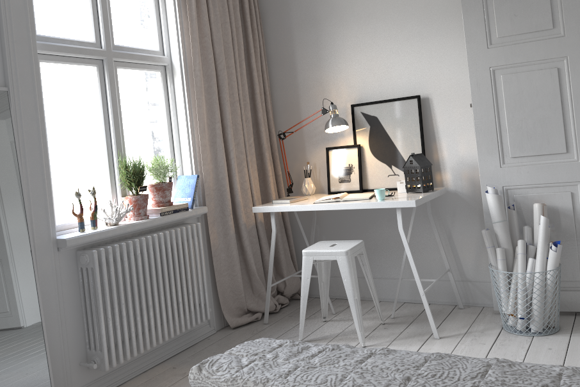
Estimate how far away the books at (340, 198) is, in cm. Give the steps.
Edge pixels: (317, 199), (374, 196)
Real size: about 35.9 cm
Size in the image = sqrt((374 - 317)^2 + (199 - 196)^2) = 57 px
Focal length: about 570 px
Distance from the camera = focal length * real size / size in the image = 570 * 35.9 / 57 = 359.0 cm
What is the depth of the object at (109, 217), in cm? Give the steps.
Edge pixels: (91, 213), (131, 210)
Real size: about 22.0 cm
Size in the image = sqrt((131 - 91)^2 + (213 - 210)^2) = 40 px
Distance from the camera = focal length * real size / size in the image = 570 * 22.0 / 40 = 313.5 cm
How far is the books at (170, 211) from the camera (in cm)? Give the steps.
Edge pixels: (147, 213), (188, 208)
Real size: about 24.9 cm
Size in the image = sqrt((188 - 147)^2 + (213 - 208)^2) = 41 px
Distance from the camera = focal length * real size / size in the image = 570 * 24.9 / 41 = 346.2 cm
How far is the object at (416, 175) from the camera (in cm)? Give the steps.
Edge pixels: (418, 153), (418, 192)
Real size: about 24.3 cm
Size in the image = 192 - 153 = 39 px
Distance from the camera = focal length * real size / size in the image = 570 * 24.3 / 39 = 355.2 cm
